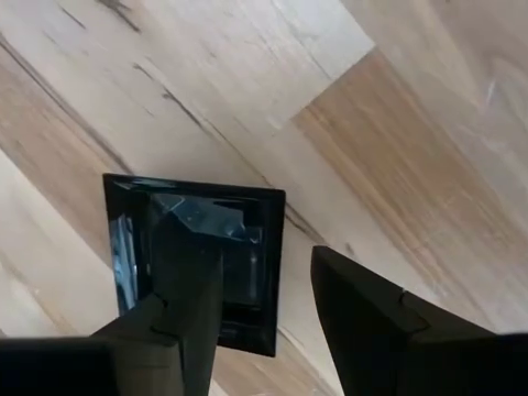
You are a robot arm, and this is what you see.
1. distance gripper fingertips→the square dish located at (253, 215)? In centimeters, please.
about 2.2 cm
